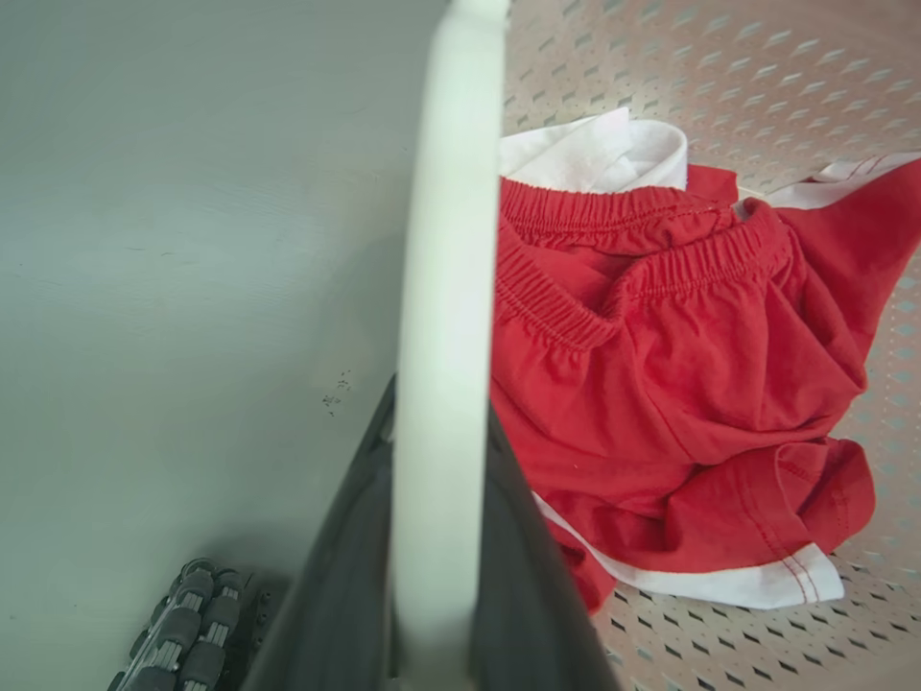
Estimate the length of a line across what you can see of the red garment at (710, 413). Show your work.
True size ~ 17.7 cm
Opposite edges: (702, 572), (724, 171)
Size in pixels = sqrt((724 - 702)**2 + (572 - 171)**2) = 402 px
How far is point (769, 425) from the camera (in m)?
0.188
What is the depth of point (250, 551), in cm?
21.0
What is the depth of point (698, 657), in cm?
16.2
